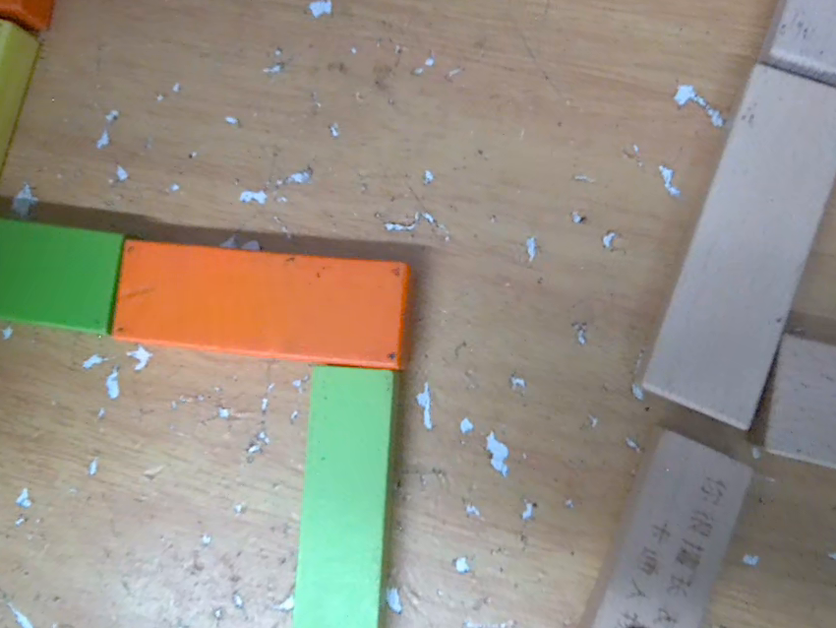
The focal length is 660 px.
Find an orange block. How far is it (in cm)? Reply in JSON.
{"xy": [212, 299], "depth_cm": 19.7}
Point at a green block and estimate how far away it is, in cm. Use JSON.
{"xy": [350, 393], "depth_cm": 19.0}
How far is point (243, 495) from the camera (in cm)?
20.3
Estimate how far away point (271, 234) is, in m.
0.211
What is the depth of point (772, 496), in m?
0.183
